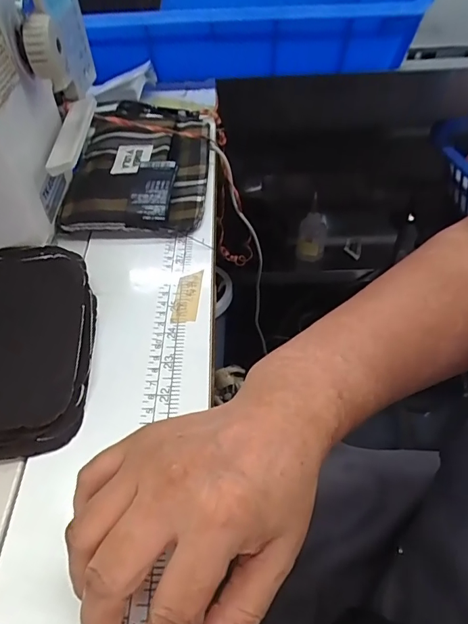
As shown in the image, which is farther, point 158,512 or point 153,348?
point 153,348

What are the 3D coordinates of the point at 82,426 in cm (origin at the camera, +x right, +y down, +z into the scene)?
(-9.2, 7.0, 27.5)

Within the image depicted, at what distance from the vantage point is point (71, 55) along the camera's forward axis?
419mm

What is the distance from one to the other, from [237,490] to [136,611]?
85 mm

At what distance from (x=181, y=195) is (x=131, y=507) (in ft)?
0.975

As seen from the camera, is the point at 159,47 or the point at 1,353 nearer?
the point at 1,353

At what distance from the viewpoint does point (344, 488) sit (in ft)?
1.334

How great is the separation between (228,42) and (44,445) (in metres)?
0.577

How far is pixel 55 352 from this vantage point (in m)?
0.290

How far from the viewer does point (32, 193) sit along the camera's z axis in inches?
13.80

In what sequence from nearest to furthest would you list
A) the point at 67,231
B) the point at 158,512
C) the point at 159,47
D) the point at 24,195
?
the point at 158,512, the point at 24,195, the point at 67,231, the point at 159,47

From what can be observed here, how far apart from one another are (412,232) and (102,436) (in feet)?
3.264

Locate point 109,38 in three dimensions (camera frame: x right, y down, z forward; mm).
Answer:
(-163, -360, 594)

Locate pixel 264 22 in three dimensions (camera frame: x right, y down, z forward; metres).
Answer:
(0.039, -0.363, 0.566)

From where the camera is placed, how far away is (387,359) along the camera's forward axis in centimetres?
27.0

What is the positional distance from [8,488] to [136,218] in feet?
0.746

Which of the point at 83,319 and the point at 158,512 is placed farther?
the point at 83,319

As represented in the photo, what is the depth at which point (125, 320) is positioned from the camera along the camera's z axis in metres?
0.329

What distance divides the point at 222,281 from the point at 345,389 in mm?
725

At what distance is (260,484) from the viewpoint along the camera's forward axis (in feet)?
0.647

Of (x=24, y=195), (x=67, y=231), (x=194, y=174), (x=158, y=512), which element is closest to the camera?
(x=158, y=512)

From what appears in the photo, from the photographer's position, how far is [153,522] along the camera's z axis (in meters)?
0.187

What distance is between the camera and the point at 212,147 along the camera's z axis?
0.479 meters
